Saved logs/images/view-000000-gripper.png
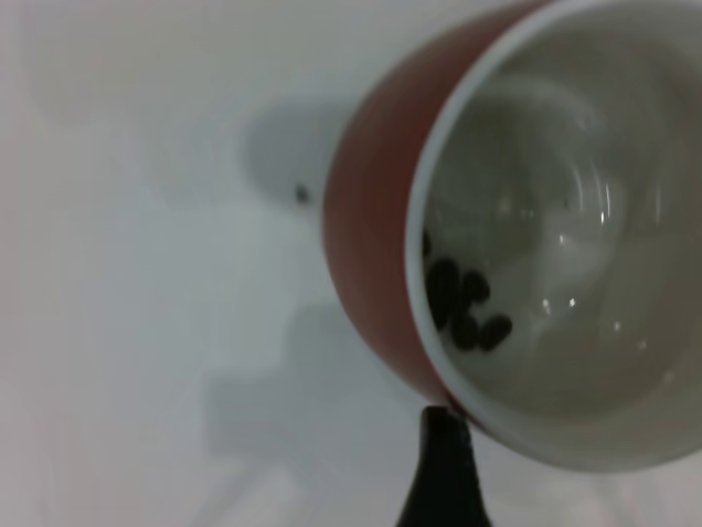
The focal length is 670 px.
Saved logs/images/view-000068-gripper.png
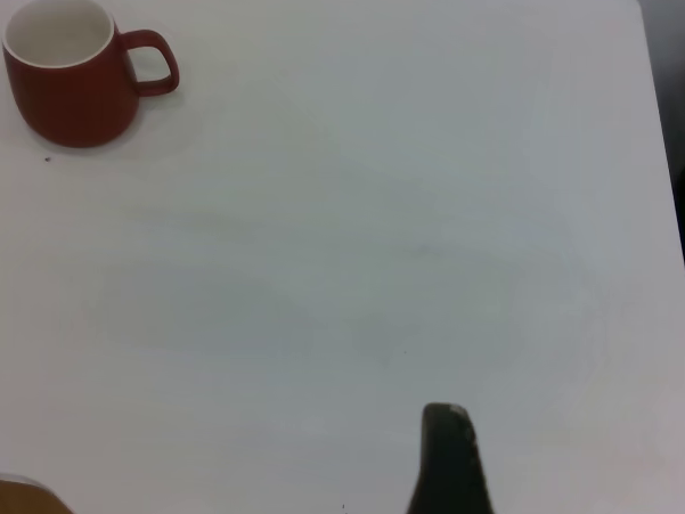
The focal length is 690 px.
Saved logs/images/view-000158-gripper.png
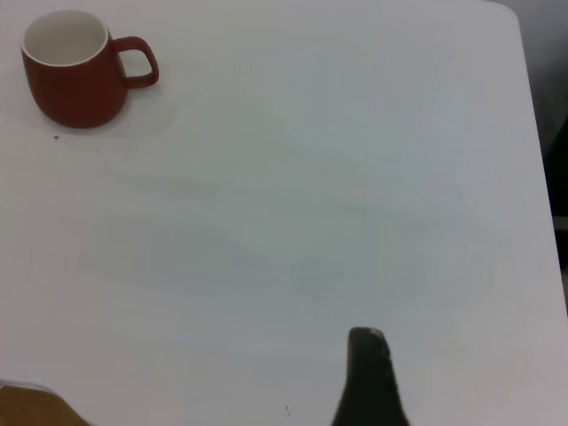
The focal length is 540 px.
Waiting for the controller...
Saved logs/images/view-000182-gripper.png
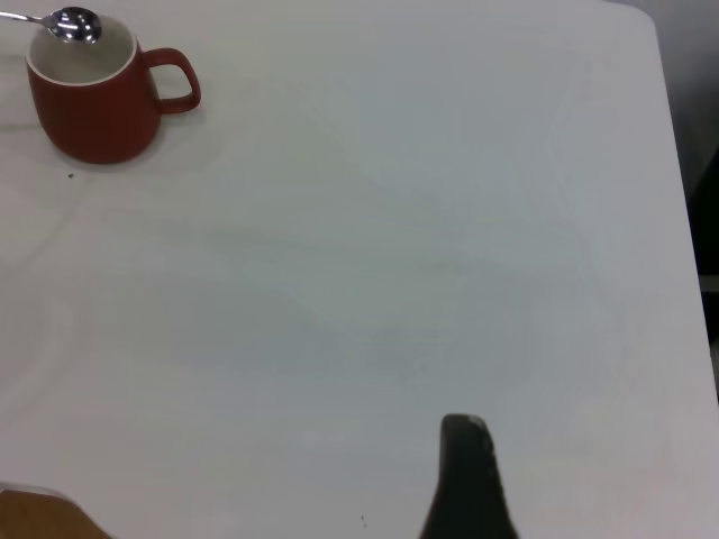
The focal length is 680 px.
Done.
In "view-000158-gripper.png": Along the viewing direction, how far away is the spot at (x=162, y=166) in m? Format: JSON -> {"value_m": 0.553}
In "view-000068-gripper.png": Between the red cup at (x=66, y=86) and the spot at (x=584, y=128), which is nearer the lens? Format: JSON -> {"value": "red cup at (x=66, y=86)"}
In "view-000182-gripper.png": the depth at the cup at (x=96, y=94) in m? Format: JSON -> {"value_m": 0.498}
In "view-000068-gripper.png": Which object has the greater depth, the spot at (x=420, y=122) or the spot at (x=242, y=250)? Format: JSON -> {"value": "spot at (x=420, y=122)"}
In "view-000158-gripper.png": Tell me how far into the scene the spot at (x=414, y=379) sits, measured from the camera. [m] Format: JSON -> {"value_m": 0.463}
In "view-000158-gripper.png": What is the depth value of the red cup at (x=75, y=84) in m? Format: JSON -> {"value_m": 0.508}
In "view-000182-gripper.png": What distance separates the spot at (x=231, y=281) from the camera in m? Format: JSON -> {"value_m": 0.523}
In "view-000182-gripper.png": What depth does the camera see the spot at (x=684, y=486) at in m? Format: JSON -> {"value_m": 0.468}
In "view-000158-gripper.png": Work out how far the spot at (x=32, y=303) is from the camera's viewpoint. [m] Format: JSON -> {"value_m": 0.472}
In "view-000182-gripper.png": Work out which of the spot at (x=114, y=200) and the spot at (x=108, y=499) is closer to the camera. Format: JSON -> {"value": "spot at (x=108, y=499)"}
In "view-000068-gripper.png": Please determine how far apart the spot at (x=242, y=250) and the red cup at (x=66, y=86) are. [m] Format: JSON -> {"value_m": 0.172}
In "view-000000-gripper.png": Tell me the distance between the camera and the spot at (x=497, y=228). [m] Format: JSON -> {"value_m": 0.192}
